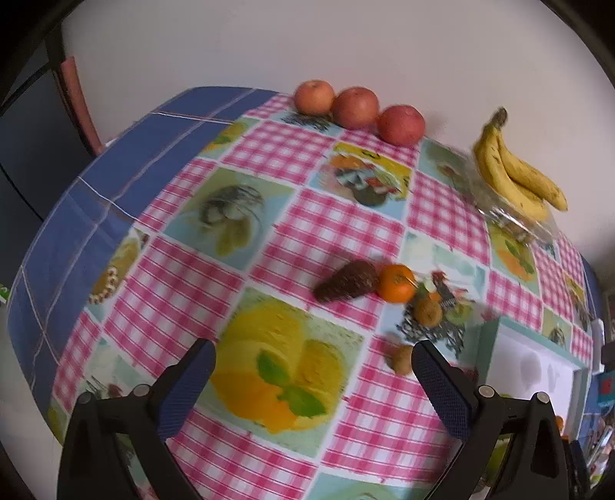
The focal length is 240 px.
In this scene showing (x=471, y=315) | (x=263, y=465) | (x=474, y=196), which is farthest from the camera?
(x=474, y=196)

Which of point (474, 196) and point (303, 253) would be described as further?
point (474, 196)

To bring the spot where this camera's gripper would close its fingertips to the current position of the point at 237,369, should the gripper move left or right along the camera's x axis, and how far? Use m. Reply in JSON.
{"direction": "left", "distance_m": 0.060}

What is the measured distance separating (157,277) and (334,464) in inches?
9.32

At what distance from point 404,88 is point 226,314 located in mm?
444

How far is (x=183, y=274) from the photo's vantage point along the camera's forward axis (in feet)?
0.675

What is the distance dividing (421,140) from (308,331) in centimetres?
38.2

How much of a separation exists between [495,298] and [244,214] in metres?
0.305

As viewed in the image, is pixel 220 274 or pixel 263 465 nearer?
pixel 263 465

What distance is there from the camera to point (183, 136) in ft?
1.009

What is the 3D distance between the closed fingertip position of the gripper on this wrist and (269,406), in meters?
0.087

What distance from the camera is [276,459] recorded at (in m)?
0.143

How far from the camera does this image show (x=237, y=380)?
170 millimetres

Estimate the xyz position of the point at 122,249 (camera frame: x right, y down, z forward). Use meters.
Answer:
(-0.221, -0.025, 0.211)

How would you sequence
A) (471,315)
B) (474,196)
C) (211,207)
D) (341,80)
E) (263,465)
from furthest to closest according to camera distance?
1. (341,80)
2. (474,196)
3. (211,207)
4. (471,315)
5. (263,465)

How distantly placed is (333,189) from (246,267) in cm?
13.3

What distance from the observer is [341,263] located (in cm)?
22.4

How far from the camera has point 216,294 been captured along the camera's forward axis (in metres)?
0.200

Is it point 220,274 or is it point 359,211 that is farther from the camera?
point 359,211

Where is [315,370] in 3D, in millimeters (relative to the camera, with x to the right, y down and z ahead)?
(4, 81, 180)

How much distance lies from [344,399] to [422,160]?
35.1 centimetres

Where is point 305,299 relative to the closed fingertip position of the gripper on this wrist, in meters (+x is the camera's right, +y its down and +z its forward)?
(-0.005, -0.009, 0.075)

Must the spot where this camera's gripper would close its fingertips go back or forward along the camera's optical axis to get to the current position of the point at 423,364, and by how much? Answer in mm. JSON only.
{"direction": "back", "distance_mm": 39}

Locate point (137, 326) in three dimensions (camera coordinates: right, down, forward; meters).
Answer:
(-0.167, 0.054, 0.178)

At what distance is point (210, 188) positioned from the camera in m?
0.255

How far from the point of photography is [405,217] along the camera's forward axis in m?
0.251

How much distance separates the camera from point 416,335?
19.8cm
